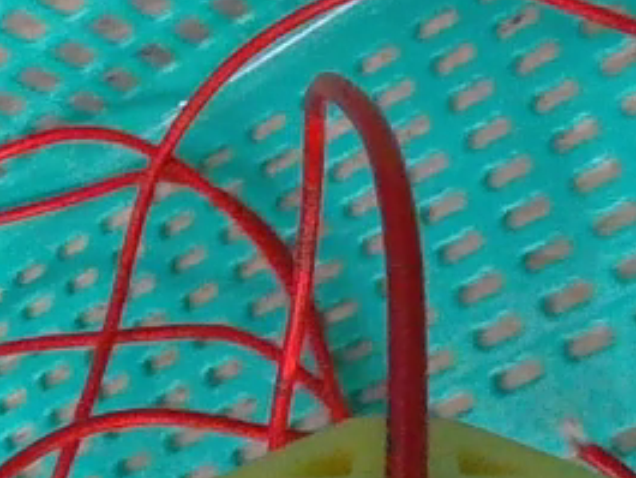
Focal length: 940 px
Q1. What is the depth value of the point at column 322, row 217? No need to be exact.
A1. 20 cm.

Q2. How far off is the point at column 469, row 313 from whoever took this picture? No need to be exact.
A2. 19 cm.

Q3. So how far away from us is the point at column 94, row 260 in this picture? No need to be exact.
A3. 23 cm.

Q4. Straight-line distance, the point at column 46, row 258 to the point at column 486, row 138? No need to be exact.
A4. 12 cm.

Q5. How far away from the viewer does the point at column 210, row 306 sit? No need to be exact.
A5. 22 cm.

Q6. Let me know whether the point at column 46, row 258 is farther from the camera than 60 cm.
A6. No.

